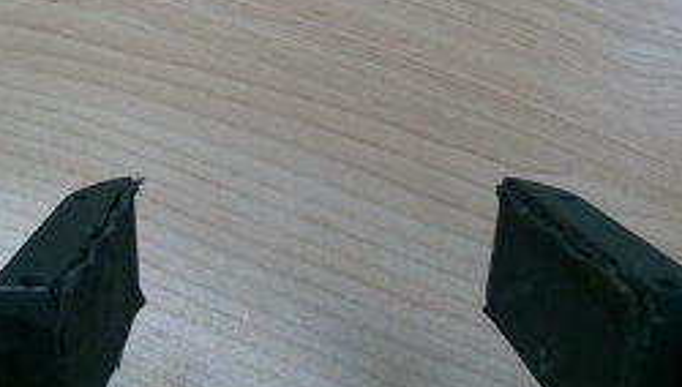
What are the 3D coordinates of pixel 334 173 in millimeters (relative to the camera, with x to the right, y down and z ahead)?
(-2, -6, 161)

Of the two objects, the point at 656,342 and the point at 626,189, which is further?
the point at 626,189

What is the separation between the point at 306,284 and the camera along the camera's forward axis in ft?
0.472

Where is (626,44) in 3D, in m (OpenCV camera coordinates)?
(0.089, -0.047, 0.198)

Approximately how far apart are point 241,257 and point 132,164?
41 millimetres

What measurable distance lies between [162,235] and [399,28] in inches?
3.98

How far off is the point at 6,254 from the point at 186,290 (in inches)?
1.82

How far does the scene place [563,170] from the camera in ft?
0.557

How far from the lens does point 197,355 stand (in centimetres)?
13.2

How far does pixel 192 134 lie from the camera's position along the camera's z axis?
0.163 meters

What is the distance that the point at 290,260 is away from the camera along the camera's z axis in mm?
146

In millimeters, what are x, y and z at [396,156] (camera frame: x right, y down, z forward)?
(15, -10, 166)

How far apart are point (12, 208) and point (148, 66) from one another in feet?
0.192

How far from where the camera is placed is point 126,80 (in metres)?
0.170

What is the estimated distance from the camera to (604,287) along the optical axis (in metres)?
0.074

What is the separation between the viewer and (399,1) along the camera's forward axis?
0.199 m

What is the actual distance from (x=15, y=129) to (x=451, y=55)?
0.132 metres

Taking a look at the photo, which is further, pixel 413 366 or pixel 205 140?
pixel 205 140

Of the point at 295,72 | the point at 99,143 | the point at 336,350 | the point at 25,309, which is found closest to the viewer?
the point at 25,309

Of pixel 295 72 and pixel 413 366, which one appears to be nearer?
pixel 413 366

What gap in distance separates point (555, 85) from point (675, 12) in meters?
0.058

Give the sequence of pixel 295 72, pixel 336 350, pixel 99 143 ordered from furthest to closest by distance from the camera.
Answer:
pixel 295 72 > pixel 99 143 > pixel 336 350

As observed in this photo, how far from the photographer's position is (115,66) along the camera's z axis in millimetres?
173
